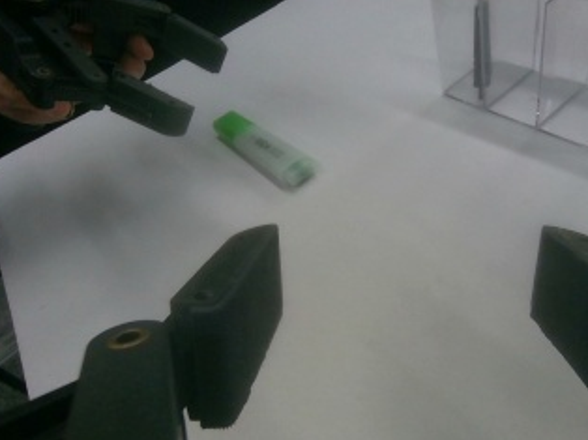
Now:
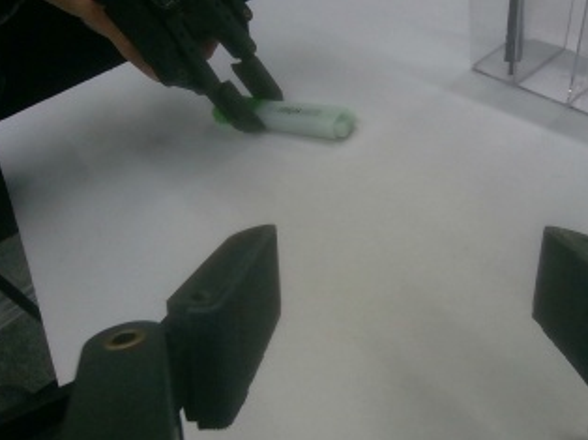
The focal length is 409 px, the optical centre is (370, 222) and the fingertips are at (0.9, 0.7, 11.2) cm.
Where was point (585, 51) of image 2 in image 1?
[548, 71]
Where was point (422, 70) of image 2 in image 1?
[395, 97]
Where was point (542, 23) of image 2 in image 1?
[509, 44]
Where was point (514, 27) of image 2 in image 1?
[480, 52]
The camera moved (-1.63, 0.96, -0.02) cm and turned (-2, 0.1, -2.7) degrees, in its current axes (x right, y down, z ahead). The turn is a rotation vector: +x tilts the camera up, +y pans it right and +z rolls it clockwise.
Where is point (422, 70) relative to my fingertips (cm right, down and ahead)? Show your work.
Same point in image 1: (395, 97)
Lens distortion: small
Without the rotation = (395, 97) rotated by (2, -0.1, 2.7) degrees = (401, 83)
Parallax in x = 401 - 422 = -21 px
Pixels from centre = 401 - 370 = 31 px
Depth = (focal length × move right - pixels from centre × move ahead) / parallax = (409 × (-1.63) - 31 × (-0.02)) / (-21) = (-666.67 - (-0.62)) / (-21) = -666.05 / (-21) = 31.7 cm
Right of the camera = (x - centre x) × depth / focal length = (422 - 370) × 31.7 / 409 = 4.0 cm
Down from the camera = (y - centre y) × depth / focal length = (70 - 222) × 31.7 / 409 = -11.8 cm
Offset = (right, down, depth) - fingertips = (4.0, -11.8, 31.7) - (0.9, 0.7, 11.2) = (3.1, -12.5, 20.5) cm
Is that point where the fingertips would close? no
